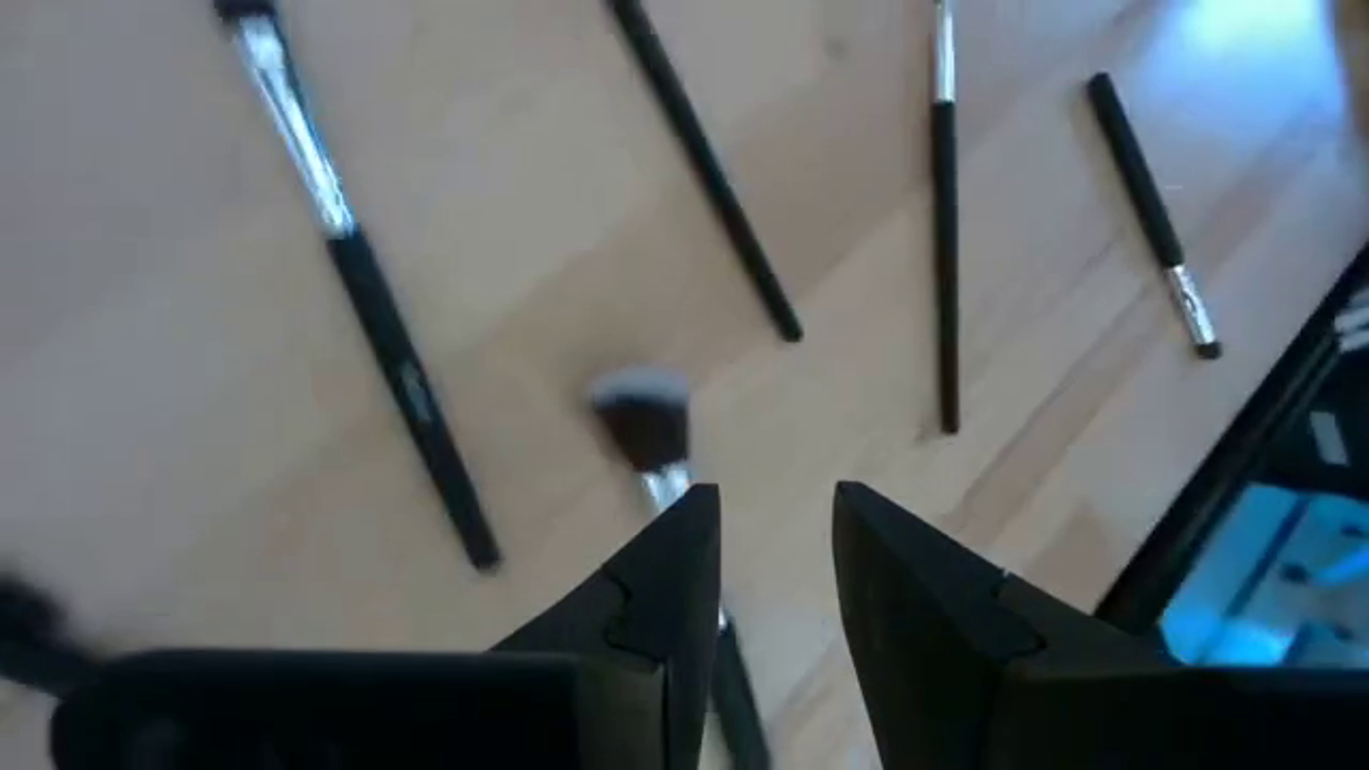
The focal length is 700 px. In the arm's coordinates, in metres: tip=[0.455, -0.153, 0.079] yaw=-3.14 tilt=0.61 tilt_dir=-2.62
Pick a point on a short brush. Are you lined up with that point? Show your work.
Short brush: at (649, 435)
Where the gripper would land, going straight down: (577, 454)
Error right in the image ≈ 0.019 m
Error up in the image ≈ 0.003 m
Image right, in the arm's axes = (cos(yaw), sin(yaw)) = (cos(-3.14), sin(-3.14)) = (-1.000, -0.002)
Image up, in the arm's axes = (-sin(yaw), cos(yaw)) = (0.002, -1.000)
Move = error right × image right + error up × image up = 0.019 × (-1.000, -0.002) + 0.003 × (0.002, -1.000) = (-0.019, -0.003) m
Goal = tip + move = (0.455, -0.153) + (-0.019, -0.003) = (0.436, -0.156) m
Length of the move = √((-0.019)² + (-0.003)²) = 0.019 m
Lined up (within 0.02 m)? 0.019 < 0.02, so yes
